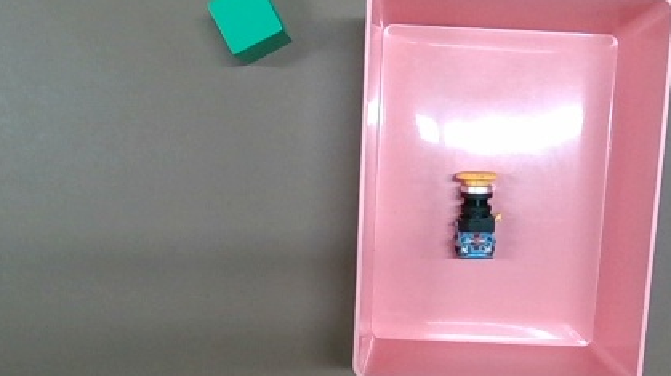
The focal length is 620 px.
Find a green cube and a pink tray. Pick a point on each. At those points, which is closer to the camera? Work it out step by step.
Green cube: pixel (245, 18), depth ≈ 52.1 cm
Pink tray: pixel (538, 87), depth ≈ 57.5 cm
Comparison: 52.1 < 57.5
Closer to the camera: green cube
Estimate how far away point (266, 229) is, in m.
0.595
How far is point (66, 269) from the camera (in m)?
0.600
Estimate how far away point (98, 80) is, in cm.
57.5
